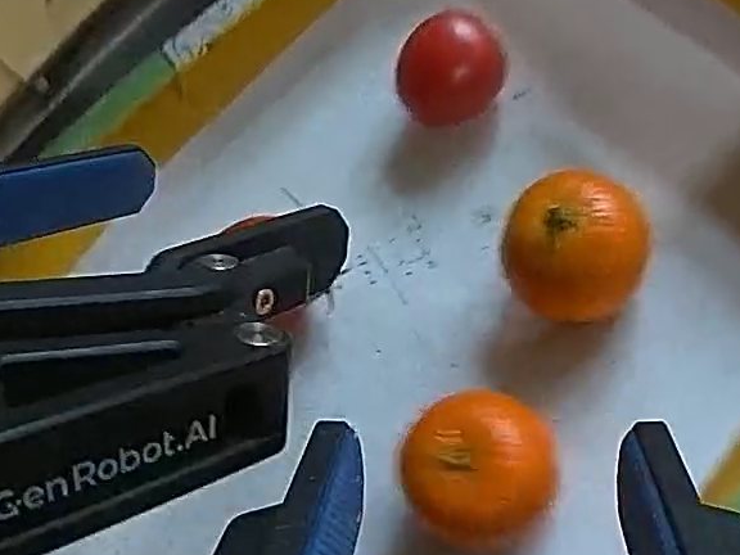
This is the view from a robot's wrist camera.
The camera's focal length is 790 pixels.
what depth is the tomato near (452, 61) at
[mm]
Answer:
211
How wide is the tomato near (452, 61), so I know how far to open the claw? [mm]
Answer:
31
